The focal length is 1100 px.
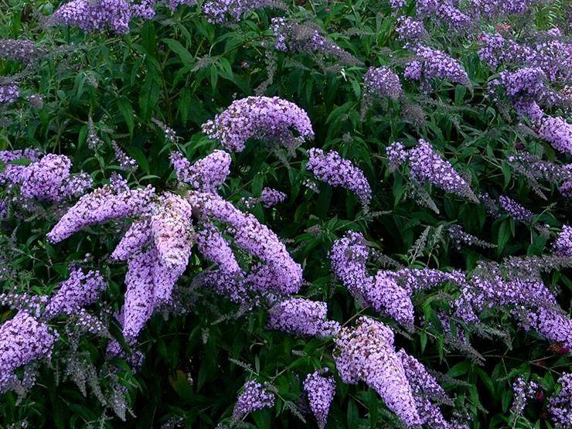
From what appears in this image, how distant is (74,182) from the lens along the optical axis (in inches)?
130

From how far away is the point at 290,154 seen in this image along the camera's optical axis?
3341mm

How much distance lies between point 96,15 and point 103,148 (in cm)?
45

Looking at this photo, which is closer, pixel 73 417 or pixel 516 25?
pixel 73 417

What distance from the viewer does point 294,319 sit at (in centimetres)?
332

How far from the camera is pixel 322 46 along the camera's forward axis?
11.4 ft

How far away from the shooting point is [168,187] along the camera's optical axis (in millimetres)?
3480

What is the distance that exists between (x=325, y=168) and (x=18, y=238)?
106cm

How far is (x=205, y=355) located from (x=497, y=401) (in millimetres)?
1181

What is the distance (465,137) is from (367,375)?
106cm

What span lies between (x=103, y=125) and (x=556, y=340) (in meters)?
1.69

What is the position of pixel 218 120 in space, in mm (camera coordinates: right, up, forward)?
(-207, 287, 3352)

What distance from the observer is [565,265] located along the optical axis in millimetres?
3774

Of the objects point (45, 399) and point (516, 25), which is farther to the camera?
point (516, 25)

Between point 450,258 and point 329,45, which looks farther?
point 450,258

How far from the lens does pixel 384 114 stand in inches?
146

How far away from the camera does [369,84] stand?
348 cm

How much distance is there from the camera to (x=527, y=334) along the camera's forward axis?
3997 mm

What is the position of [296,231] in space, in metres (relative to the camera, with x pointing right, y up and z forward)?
(0.03, -0.06, 3.77)

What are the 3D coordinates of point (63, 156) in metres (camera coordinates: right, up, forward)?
(-0.69, 0.18, 3.38)

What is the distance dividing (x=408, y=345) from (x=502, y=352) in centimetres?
36
